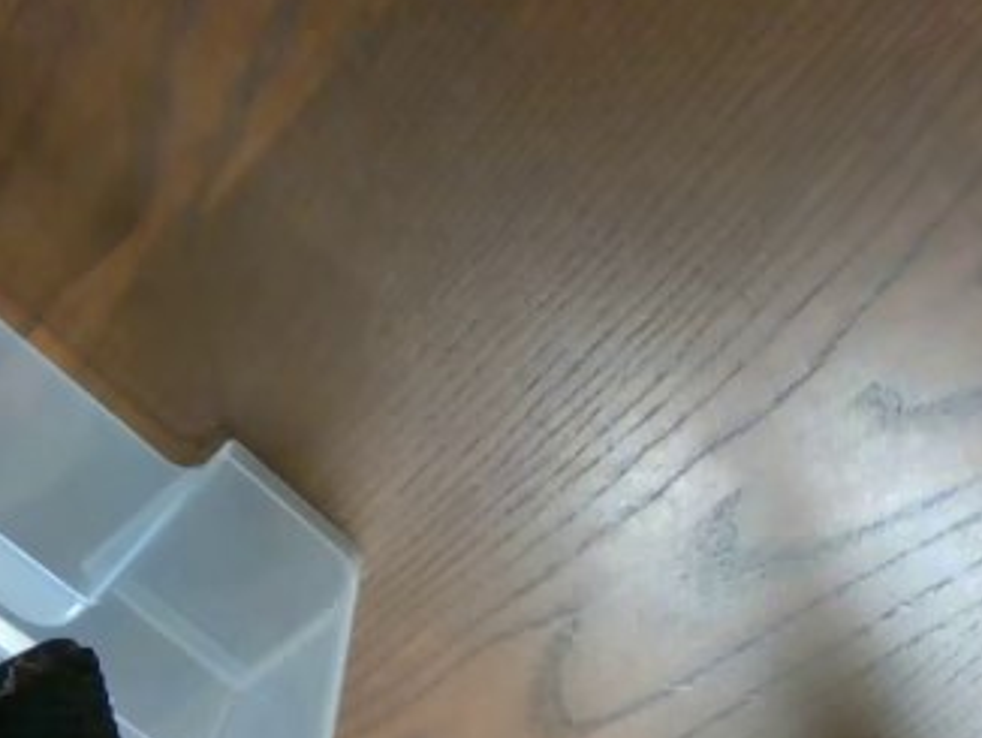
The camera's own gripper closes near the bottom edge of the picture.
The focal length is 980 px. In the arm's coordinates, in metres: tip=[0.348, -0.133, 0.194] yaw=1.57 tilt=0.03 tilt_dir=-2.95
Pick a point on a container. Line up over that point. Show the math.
Container: pixel (52, 534)
Going straight down, the gripper lands at: (572, 219)
Offset right in the picture ≈ -0.179 m
Offset up in the picture ≈ -0.111 m
Picture right, in the arm's axes = (cos(yaw), sin(yaw)) = (cos(1.57), sin(1.57)) = (0.001, 1.000)
Picture up, in the arm's axes = (-sin(yaw), cos(yaw)) = (-1.000, 0.001)
Move = offset right × picture right + offset up × picture up = -0.179 × (0.001, 1.000) + (-0.111) × (-1.000, 0.001) = (0.111, -0.179) m
New position = tip + move = (0.348, -0.133) + (0.111, -0.179) = (0.459, -0.312) m
Length of the move = √(0.111² + (-0.179)²) = 0.211 m
Already lined up (within 0.02 m)? 0.211 ≥ 0.02, so no
